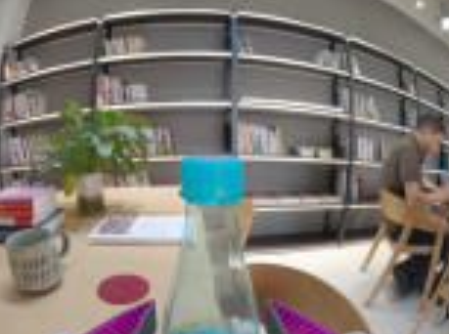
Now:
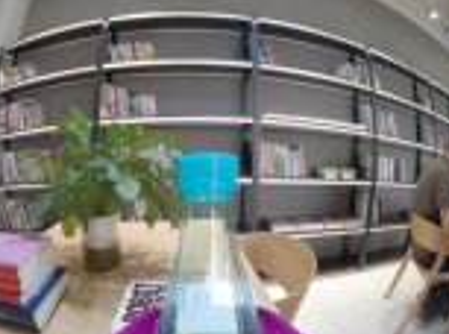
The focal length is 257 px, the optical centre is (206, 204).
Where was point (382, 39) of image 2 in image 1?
[368, 27]
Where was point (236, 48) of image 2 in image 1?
[219, 39]
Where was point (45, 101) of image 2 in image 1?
[48, 91]
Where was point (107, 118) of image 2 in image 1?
[103, 105]
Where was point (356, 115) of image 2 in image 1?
[336, 99]
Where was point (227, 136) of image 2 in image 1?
[210, 118]
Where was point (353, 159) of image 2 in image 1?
[333, 140]
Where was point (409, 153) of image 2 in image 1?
[389, 135]
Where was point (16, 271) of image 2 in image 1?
[31, 201]
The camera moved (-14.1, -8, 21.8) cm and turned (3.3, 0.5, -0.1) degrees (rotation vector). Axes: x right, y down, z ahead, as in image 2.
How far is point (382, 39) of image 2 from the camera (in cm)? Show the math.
Match in image 1: (368, 27)
Lens distortion: too large to triangulate
Estimated depth ≈ 186.3 cm
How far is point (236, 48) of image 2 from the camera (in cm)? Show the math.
Match in image 1: (219, 39)
Lens distortion: too large to triangulate
Estimated depth ≈ 180.5 cm
